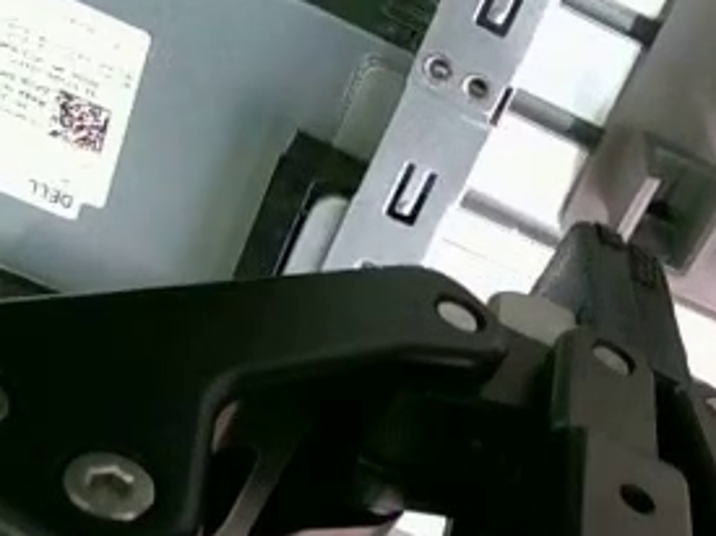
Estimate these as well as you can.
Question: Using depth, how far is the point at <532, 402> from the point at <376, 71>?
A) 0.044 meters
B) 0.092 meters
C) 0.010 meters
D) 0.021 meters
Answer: B) 0.092 meters

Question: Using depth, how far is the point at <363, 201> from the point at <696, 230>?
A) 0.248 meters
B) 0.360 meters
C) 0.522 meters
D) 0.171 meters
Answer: D) 0.171 meters

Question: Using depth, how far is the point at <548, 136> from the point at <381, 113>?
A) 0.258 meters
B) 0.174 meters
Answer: B) 0.174 meters

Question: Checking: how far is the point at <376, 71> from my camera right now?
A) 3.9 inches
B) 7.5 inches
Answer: B) 7.5 inches

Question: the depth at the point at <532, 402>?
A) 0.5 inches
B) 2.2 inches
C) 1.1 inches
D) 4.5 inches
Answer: D) 4.5 inches

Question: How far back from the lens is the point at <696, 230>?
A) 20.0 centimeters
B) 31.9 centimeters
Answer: B) 31.9 centimeters

